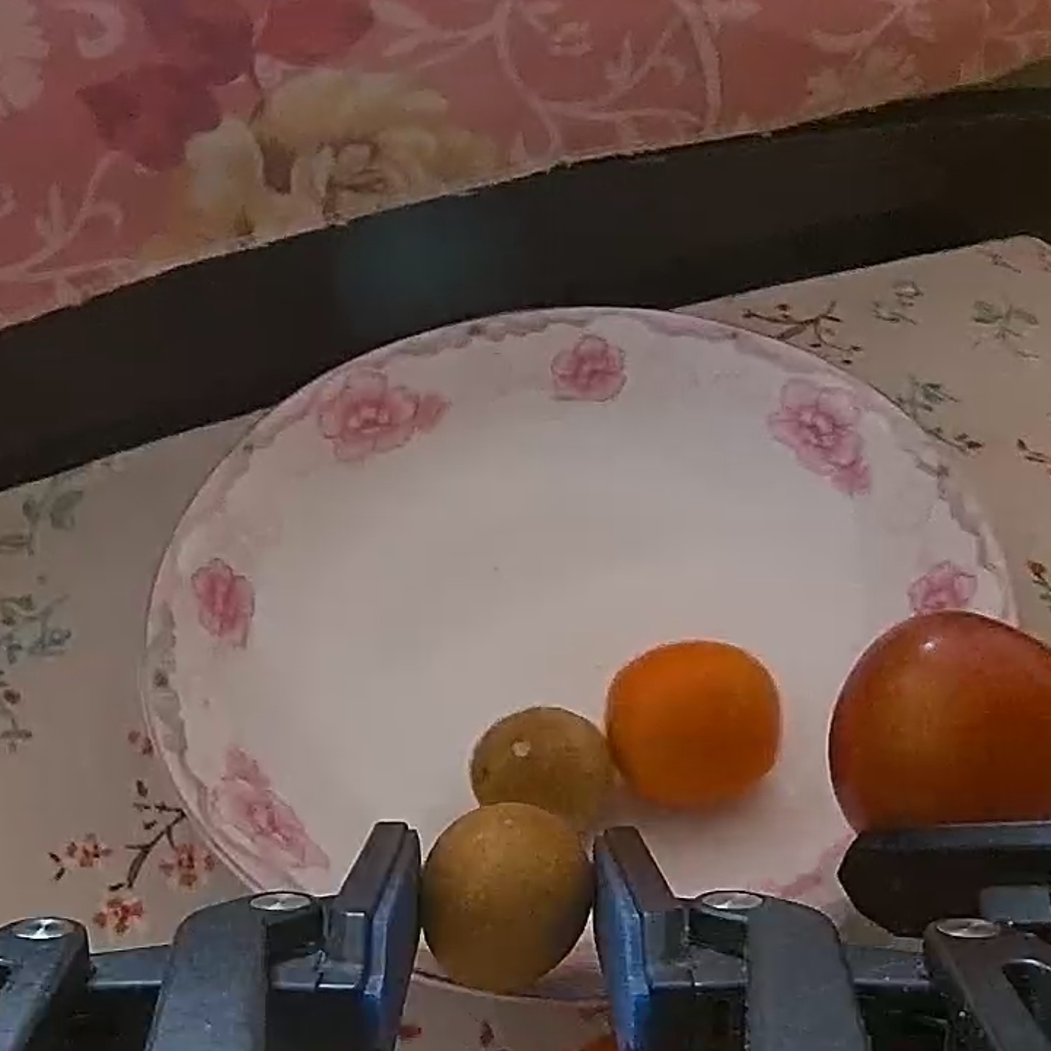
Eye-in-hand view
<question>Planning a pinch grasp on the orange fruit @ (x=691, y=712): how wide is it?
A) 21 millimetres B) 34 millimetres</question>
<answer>B</answer>
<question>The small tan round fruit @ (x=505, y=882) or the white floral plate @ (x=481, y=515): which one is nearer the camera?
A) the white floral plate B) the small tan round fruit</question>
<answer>B</answer>
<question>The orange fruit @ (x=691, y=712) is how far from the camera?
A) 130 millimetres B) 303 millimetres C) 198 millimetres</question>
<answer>C</answer>
